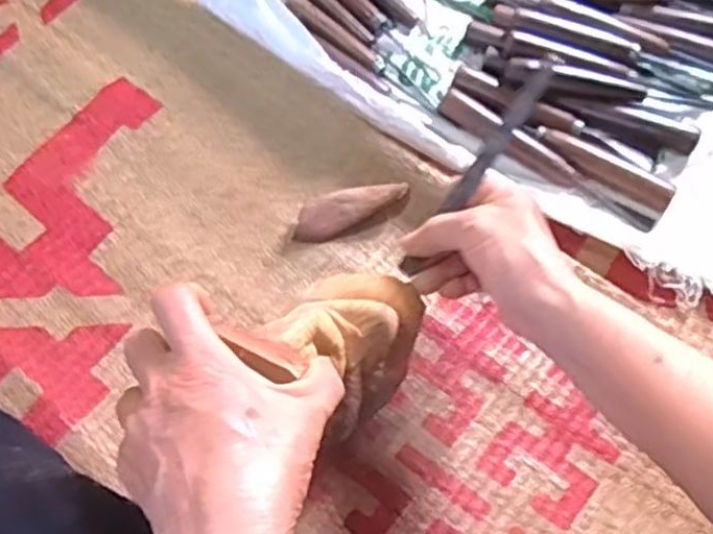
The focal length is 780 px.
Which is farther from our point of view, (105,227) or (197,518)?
(105,227)

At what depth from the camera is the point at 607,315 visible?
1.375 ft

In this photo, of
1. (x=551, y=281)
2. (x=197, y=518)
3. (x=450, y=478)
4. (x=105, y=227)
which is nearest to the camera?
(x=197, y=518)

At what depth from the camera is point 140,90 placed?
64.4 centimetres

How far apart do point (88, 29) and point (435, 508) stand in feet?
1.581

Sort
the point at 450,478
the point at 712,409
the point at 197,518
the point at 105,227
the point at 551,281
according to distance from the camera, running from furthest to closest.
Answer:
the point at 105,227 → the point at 450,478 → the point at 551,281 → the point at 712,409 → the point at 197,518

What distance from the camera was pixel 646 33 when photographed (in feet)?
2.143

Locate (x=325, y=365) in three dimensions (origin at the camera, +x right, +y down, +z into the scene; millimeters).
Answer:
(-15, 47, 371)

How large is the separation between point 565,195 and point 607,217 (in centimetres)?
3.6

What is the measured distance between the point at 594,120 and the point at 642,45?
80 mm

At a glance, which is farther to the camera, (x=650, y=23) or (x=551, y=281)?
(x=650, y=23)

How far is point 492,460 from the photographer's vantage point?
541 mm

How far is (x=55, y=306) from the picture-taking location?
573mm

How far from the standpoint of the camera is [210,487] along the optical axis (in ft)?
1.010

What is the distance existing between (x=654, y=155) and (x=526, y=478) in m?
0.279

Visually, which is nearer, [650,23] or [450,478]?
[450,478]

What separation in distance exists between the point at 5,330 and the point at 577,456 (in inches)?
16.33

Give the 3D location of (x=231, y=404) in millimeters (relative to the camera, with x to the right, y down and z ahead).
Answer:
(-53, 58, 329)

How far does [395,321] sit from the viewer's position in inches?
18.87

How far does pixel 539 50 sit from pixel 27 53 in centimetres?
42.1

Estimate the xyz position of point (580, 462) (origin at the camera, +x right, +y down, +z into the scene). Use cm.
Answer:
(15.3, 13.3, 53.5)

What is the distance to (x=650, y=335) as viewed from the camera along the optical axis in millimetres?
411

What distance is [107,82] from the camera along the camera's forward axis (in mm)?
645
